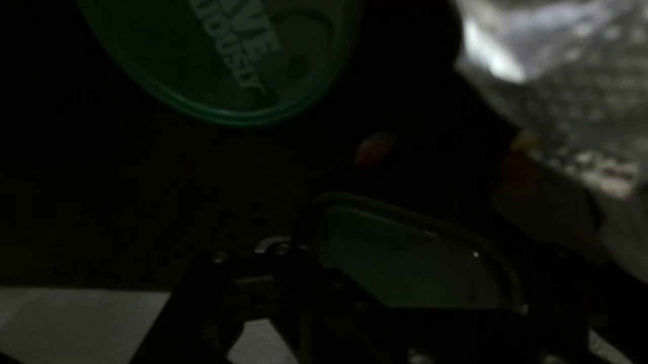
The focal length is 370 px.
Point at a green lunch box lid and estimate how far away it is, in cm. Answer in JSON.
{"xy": [405, 260], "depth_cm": 15.1}
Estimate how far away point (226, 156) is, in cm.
15.2
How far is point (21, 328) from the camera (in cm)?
21.9
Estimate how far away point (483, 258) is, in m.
0.15
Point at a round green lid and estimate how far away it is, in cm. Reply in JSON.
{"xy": [238, 66], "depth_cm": 12.4}
